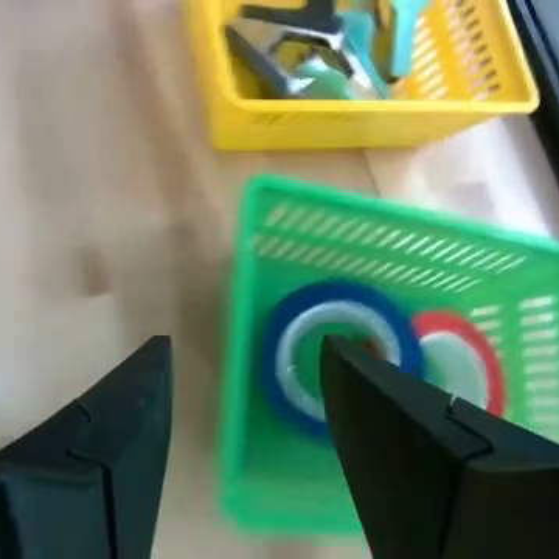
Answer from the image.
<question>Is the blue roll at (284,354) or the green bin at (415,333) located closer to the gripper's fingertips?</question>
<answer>blue roll</answer>
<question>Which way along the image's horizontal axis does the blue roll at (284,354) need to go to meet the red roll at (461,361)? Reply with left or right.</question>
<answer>right</answer>
